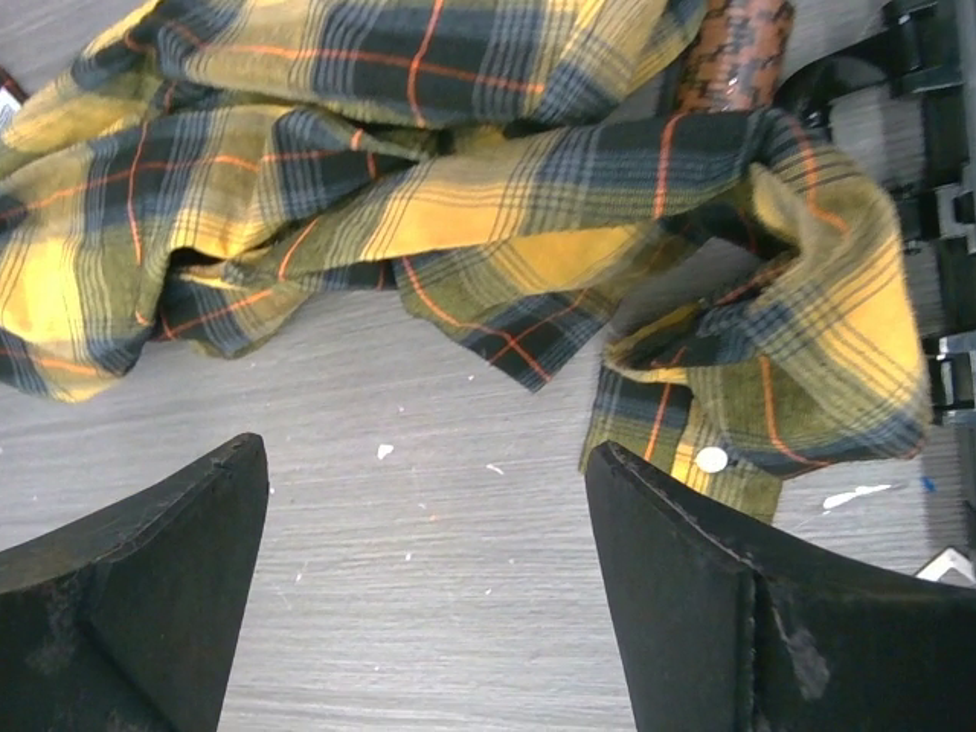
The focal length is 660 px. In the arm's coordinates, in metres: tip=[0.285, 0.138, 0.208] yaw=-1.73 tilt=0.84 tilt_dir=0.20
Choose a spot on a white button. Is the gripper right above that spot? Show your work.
White button: pixel (705, 461)
Where the gripper would land: (574, 372)
Gap right in the picture ≈ 0.063 m
Gap up in the picture ≈ -0.039 m
Picture right, in the arm's axes = (cos(yaw), sin(yaw)) = (cos(-1.73), sin(-1.73)) = (-0.159, -0.987)
Picture up, in the arm's axes = (-sin(yaw), cos(yaw)) = (0.987, -0.159)
Move = gap right * picture right + gap up * picture up = 0.063 * (-0.159, -0.987) + (-0.039) * (0.987, -0.159) = (-0.049, -0.056) m
Goal = tip + move = (0.285, 0.138) + (-0.049, -0.056) = (0.236, 0.082) m
Length of the move = sqrt((-0.049)^2 + (-0.056)^2) = 0.074 m
Lined up (within 0.02 m)? 0.074 >= 0.02, so no
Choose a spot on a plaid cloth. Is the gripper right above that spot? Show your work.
Plaid cloth: pixel (273, 151)
Where the gripper would land: (574, 372)
Gap right in the picture ≈ -0.108 m
Gap up in the picture ≈ 0.096 m
Picture right, in the arm's axes = (cos(yaw), sin(yaw)) = (cos(-1.73), sin(-1.73)) = (-0.159, -0.987)
Picture up, in the arm's axes = (-sin(yaw), cos(yaw)) = (0.987, -0.159)
Move = gap right * picture right + gap up * picture up = -0.108 * (-0.159, -0.987) + 0.096 * (0.987, -0.159) = (0.112, 0.091) m
Goal = tip + move = (0.285, 0.138) + (0.112, 0.091) = (0.397, 0.229) m
Length of the move = sqrt(0.112^2 + 0.091^2) = 0.144 m
Lined up (within 0.02 m)? 0.144 >= 0.02, so no
